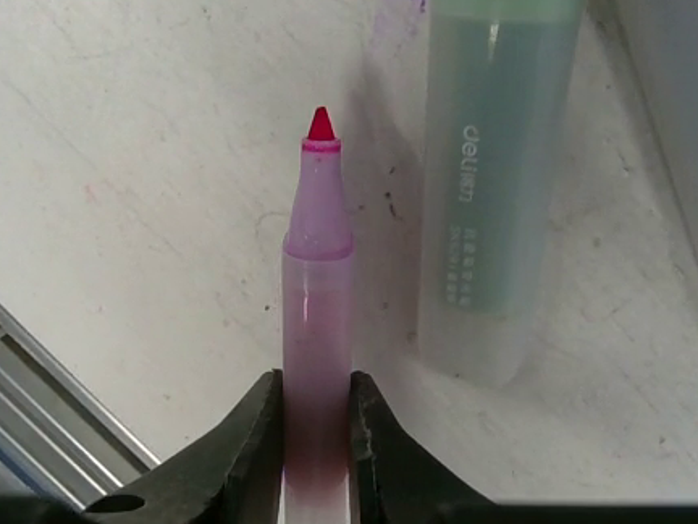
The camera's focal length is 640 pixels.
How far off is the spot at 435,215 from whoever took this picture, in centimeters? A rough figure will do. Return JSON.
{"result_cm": 12}
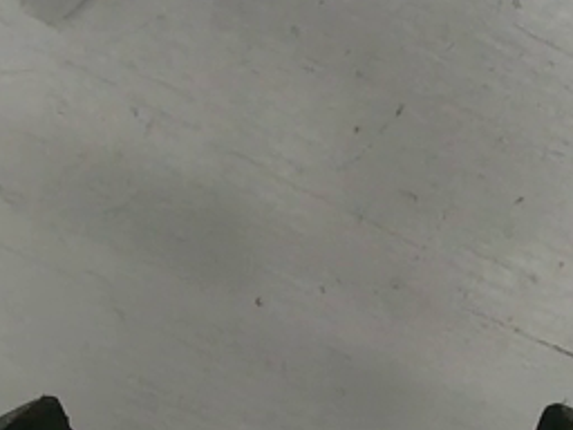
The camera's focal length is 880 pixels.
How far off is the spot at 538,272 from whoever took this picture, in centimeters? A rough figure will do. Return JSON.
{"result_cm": 21}
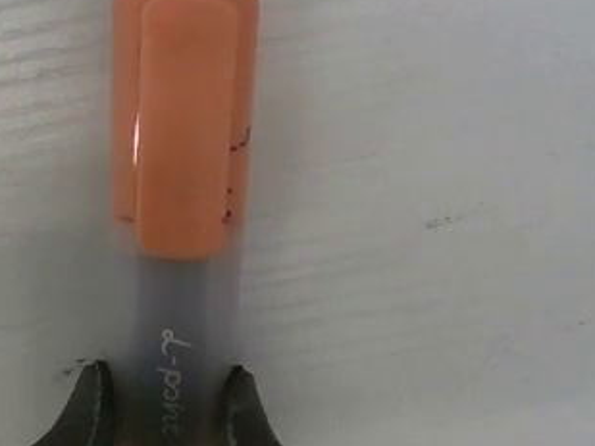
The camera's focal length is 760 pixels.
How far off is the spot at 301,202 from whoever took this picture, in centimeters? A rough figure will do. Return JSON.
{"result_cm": 14}
